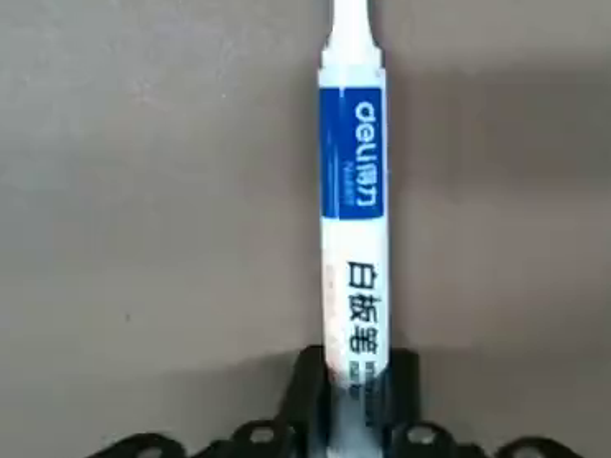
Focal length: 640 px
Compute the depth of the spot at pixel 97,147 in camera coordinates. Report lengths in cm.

15.7 centimetres

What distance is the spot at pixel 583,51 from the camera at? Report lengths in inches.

5.3 inches

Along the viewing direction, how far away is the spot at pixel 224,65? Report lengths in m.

0.148 metres

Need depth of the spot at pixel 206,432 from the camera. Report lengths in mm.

168 millimetres

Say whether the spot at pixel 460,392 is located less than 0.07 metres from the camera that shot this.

No

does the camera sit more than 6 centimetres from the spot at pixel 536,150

Yes

